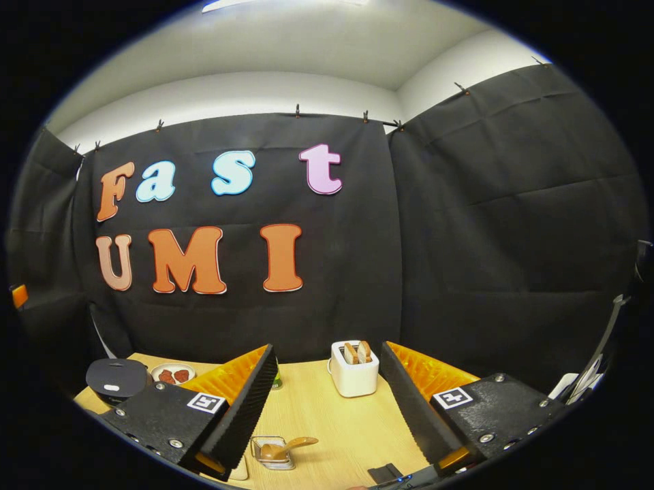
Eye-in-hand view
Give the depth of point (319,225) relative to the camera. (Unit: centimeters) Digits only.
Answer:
90.9
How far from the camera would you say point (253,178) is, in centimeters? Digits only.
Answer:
84.8
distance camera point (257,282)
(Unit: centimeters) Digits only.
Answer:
84.2
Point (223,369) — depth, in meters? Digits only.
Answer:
0.102
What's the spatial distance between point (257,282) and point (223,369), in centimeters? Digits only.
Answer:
77.8
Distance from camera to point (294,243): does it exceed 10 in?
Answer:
yep
